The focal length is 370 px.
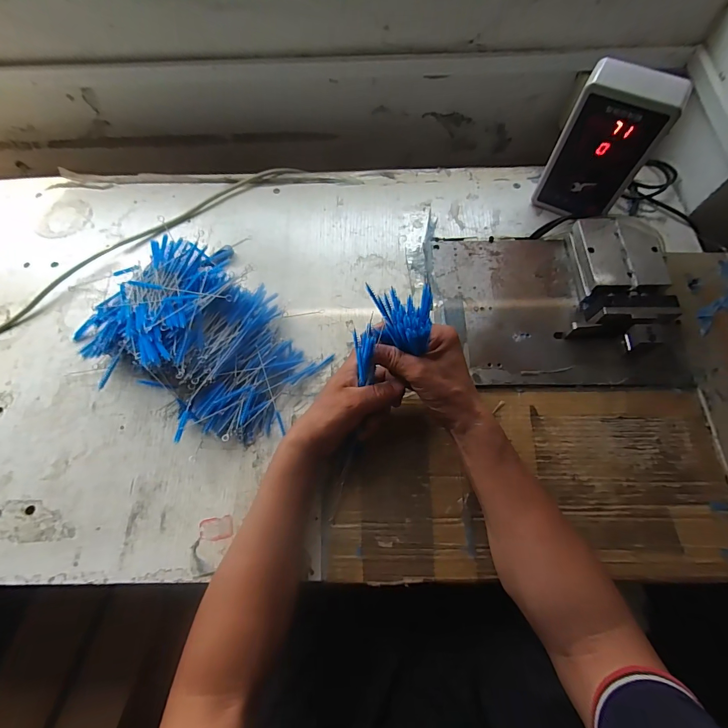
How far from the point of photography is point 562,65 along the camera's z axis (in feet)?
1.95

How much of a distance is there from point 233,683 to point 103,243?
1.986 feet

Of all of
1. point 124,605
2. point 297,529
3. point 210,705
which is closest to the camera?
point 210,705

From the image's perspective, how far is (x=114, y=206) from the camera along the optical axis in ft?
2.01

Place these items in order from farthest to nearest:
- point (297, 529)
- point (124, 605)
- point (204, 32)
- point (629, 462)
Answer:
point (124, 605), point (204, 32), point (629, 462), point (297, 529)

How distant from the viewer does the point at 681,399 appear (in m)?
0.46

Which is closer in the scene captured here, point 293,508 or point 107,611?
point 293,508

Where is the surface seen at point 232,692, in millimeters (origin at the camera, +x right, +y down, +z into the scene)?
(-108, 269, 306)

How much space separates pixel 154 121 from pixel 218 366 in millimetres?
520

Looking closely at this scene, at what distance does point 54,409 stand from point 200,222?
333 mm

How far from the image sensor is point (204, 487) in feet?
1.42

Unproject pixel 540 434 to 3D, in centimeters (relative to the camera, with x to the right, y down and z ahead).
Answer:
(21.2, 8.5, 45.0)

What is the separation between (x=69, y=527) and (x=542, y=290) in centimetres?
65.5

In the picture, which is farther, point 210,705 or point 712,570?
point 712,570

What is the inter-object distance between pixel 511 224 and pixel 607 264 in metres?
0.16

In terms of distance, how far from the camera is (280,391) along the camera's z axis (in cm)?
47.3

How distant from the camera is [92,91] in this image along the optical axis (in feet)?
2.01

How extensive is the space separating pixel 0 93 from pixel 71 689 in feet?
3.52

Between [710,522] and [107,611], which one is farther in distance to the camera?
[107,611]

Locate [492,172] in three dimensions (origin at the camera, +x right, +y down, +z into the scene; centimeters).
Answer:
(21.9, -32.5, 63.5)

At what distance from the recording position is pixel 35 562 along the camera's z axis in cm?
40.8

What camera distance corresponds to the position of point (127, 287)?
462 millimetres

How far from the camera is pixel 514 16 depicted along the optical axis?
528 millimetres
